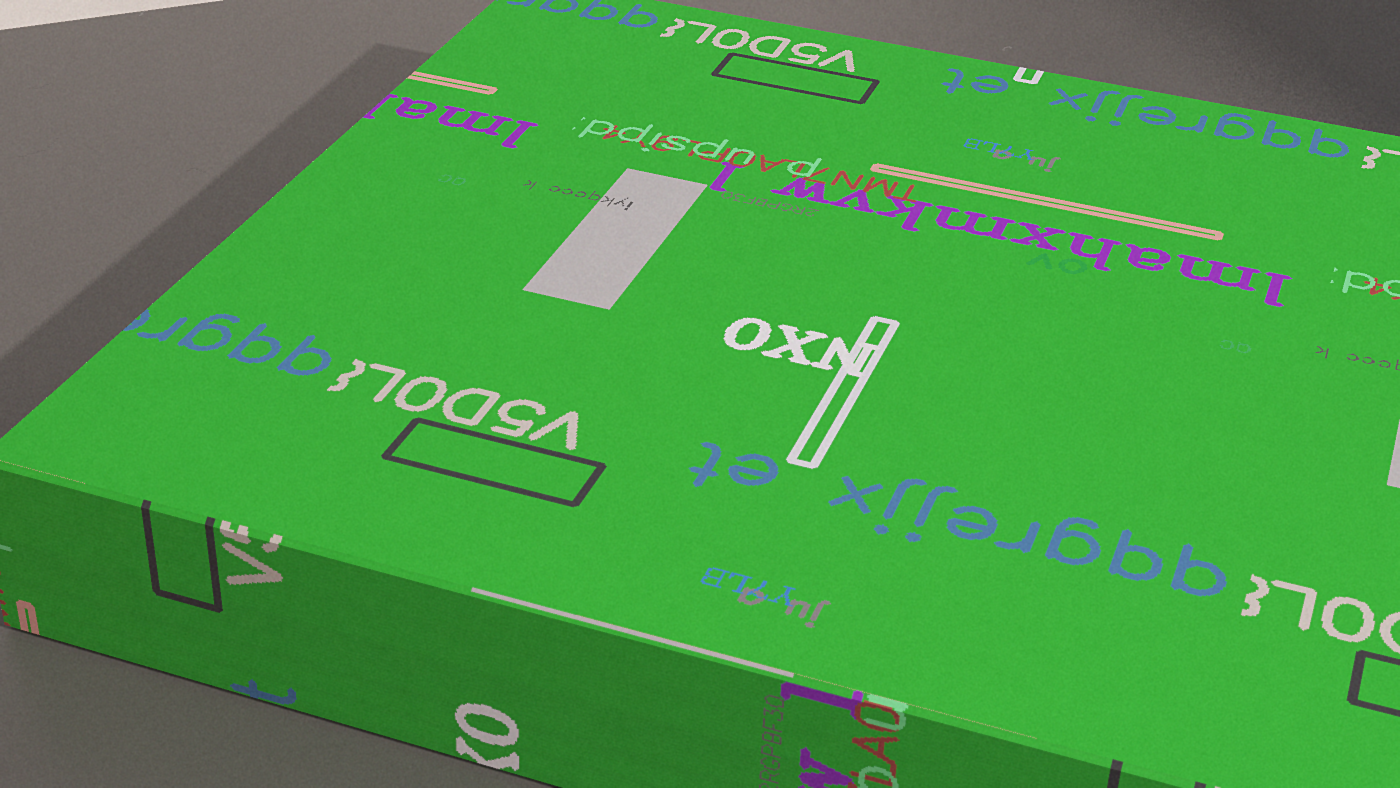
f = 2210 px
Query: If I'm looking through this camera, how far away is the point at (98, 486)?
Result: 29.7 cm.
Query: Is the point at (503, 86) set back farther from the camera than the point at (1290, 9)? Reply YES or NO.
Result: NO.
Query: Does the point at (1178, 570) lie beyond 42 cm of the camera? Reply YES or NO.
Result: NO.
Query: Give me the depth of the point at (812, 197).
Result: 36.9 cm.
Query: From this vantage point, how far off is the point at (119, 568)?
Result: 30.3 cm.
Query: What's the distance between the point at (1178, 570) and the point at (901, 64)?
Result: 15.2 cm.
